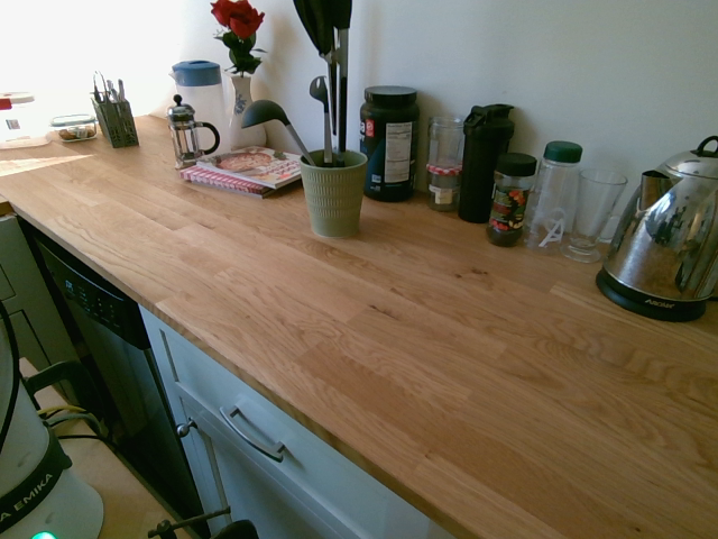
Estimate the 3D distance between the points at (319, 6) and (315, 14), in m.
0.015
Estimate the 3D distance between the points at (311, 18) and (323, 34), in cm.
2.7
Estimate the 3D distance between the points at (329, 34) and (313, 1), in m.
0.056
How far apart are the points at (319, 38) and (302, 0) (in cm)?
5.6
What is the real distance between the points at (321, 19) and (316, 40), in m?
0.039
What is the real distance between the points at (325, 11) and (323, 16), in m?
0.007
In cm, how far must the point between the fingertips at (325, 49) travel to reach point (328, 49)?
1.1
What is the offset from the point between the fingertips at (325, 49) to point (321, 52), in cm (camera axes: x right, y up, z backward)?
-0.7, -0.6, 0.6
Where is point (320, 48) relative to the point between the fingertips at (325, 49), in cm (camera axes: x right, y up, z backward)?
-0.8, -0.4, 1.1
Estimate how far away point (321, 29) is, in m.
0.663
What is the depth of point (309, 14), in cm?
65.2
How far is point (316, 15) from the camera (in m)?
0.646
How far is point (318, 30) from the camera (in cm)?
66.8
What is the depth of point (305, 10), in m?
0.651
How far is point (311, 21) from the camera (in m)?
0.661
